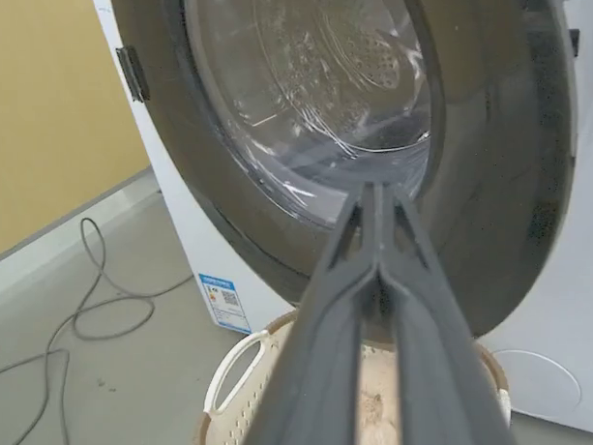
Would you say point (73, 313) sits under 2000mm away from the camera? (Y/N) Y
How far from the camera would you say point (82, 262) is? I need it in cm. 117.1cm
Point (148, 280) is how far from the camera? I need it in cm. 105.0cm
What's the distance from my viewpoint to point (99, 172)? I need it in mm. 1233mm
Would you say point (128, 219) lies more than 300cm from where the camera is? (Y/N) N
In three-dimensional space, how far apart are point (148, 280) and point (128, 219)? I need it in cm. 31.6cm
